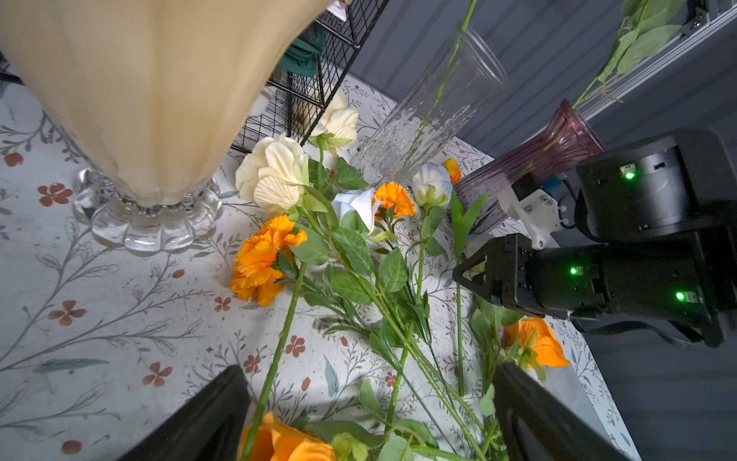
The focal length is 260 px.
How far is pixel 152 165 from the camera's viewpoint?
0.13 meters

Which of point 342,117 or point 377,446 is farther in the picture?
point 342,117

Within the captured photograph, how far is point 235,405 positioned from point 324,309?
0.537 feet

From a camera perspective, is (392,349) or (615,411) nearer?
(392,349)

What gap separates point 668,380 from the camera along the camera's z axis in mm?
479

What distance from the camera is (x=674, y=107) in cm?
53.2

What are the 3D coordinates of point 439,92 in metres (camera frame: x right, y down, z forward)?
(0.072, -0.131, 0.261)

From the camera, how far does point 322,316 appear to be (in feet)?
0.81

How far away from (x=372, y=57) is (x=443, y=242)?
1.168 ft

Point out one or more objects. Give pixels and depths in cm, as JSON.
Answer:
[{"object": "orange rose", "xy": [279, 442], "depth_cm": 14.1}]

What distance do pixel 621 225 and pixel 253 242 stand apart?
27.1 centimetres

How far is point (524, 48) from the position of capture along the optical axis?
516mm

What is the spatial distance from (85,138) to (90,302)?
108 millimetres

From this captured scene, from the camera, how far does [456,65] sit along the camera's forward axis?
0.789 feet

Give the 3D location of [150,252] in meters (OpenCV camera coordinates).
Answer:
(-0.161, 0.015, 0.191)

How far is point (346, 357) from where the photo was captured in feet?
0.79

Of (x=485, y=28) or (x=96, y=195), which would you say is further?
(x=485, y=28)

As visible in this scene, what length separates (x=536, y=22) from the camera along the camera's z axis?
0.48 m
